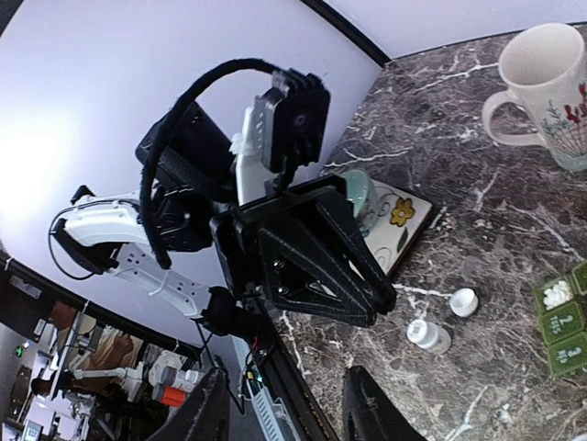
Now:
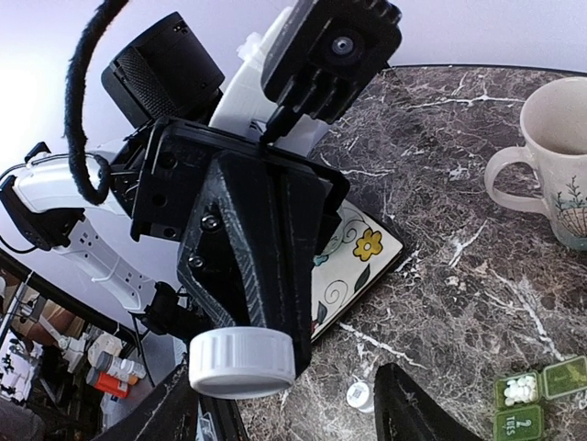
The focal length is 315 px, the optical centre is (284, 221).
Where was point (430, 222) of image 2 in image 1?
[451, 181]
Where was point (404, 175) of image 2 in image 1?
[422, 149]
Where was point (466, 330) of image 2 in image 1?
[500, 260]
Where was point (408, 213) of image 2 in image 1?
[431, 178]
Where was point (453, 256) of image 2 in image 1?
[476, 203]
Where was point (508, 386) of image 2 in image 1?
[546, 295]
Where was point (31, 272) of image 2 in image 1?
[87, 301]
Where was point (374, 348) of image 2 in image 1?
[424, 296]
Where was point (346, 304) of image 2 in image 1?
[391, 266]
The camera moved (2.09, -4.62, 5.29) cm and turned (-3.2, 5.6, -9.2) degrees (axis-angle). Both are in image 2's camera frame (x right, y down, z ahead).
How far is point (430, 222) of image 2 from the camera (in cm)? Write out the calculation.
Match in image 1: (451, 181)
Lens distortion: too large to triangulate
Depth ≈ 37.2 cm
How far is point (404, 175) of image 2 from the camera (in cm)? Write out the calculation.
Match in image 1: (422, 149)
Lens distortion: too large to triangulate
Depth ≈ 45.4 cm
